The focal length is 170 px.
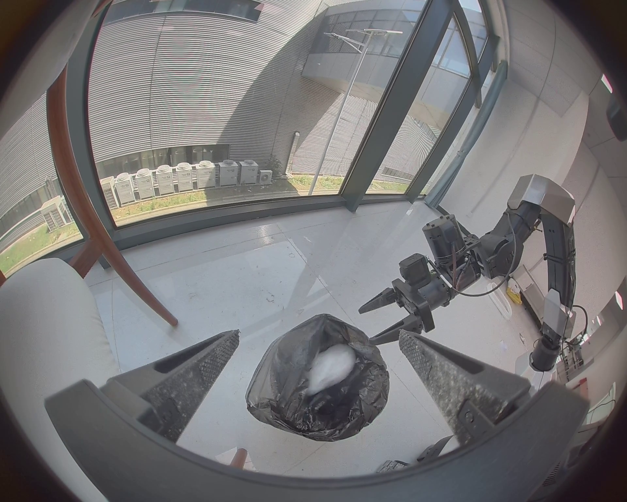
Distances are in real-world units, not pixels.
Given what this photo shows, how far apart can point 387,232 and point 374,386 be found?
1.178m

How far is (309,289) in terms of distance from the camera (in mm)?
678

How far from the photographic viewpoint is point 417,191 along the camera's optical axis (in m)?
2.142

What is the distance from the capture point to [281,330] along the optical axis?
53.1 cm

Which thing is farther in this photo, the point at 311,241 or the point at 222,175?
the point at 311,241

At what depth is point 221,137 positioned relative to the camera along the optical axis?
535 millimetres

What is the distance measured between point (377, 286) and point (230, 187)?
0.862 metres

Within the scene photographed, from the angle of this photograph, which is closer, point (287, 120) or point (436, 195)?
point (287, 120)

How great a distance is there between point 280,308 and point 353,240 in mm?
637

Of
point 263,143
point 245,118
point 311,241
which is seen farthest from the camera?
point 311,241

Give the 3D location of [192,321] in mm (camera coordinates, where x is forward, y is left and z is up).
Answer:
(439, 376, -214)

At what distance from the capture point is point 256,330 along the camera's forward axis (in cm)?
50.0

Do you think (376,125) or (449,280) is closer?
(449,280)

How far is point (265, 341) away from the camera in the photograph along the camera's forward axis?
48.7 cm

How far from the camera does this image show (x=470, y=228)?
2.541 m

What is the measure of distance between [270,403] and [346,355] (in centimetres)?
17.1

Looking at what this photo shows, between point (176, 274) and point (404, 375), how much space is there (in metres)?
0.944

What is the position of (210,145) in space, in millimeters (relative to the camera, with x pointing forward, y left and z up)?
(531, 396, 412)

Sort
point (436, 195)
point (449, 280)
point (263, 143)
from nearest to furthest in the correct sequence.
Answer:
point (449, 280), point (263, 143), point (436, 195)

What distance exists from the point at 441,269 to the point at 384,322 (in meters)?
0.544

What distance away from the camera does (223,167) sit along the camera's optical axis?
63.2 cm

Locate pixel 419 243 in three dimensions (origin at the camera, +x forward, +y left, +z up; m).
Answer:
(1.381, -0.958, 0.076)

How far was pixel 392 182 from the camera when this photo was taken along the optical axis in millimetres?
1734
